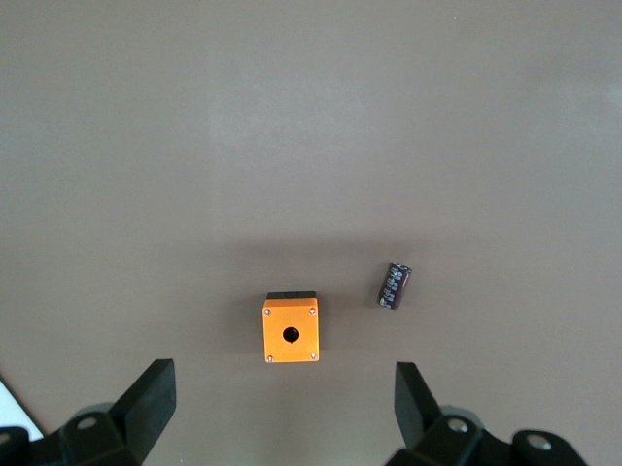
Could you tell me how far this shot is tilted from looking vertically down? about 10 degrees
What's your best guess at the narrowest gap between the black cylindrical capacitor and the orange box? about 3.6 inches
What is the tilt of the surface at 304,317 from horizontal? about 3 degrees
